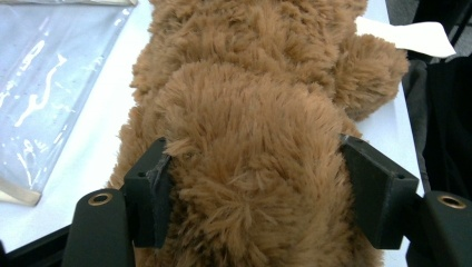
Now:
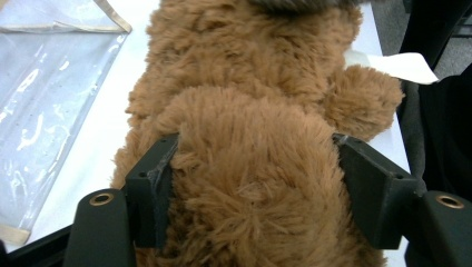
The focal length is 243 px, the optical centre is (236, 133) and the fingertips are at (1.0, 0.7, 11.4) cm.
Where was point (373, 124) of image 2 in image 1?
[382, 94]
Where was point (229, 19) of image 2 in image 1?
out of view
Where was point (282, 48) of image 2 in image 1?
[288, 13]
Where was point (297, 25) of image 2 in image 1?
out of view
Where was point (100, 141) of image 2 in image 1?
[107, 111]
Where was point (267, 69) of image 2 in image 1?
[273, 35]
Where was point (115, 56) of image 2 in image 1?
[121, 28]
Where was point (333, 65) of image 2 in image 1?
[344, 30]
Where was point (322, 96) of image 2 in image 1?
[331, 64]
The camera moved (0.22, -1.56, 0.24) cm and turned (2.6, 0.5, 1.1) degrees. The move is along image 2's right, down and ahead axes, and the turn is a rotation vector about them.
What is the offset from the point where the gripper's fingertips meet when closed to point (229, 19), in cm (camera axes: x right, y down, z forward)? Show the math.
Same point in image 1: out of view, so can't triangulate
Depth by eye ≈ 12.0 cm
Right of the camera = (x − centre x) × depth / focal length = (229 − 236) × 12.0 / 243 = -0.3 cm
Down from the camera = (y − centre y) × depth / focal length = (19 − 133) × 12.0 / 243 = -5.6 cm
Offset = (right, down, depth) − fingertips = (-0.3, -5.6, 12.0) − (1.0, 0.7, 11.4) = (-1.3, -6.3, 0.6) cm
If I closed now, would that point be between the fingertips? no
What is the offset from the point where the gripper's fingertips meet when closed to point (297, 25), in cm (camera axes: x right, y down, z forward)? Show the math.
Same point in image 1: out of view, so can't triangulate
Depth by eye ≈ 12.5 cm
Right of the camera = (x − centre x) × depth / focal length = (297 − 236) × 12.5 / 243 = 3.1 cm
Down from the camera = (y − centre y) × depth / focal length = (25 − 133) × 12.5 / 243 = -5.6 cm
Offset = (right, down, depth) − fingertips = (3.1, -5.6, 12.5) − (1.0, 0.7, 11.4) = (2.1, -6.3, 1.1) cm
If I closed now, would that point be between the fingertips? no
